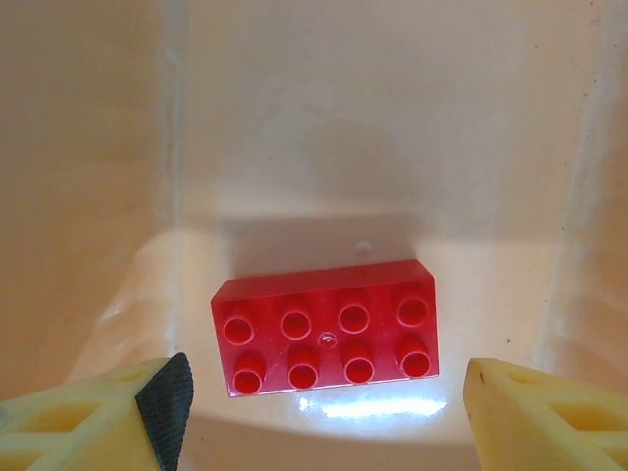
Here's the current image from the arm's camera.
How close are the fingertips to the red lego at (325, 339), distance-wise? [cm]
2.0 cm.
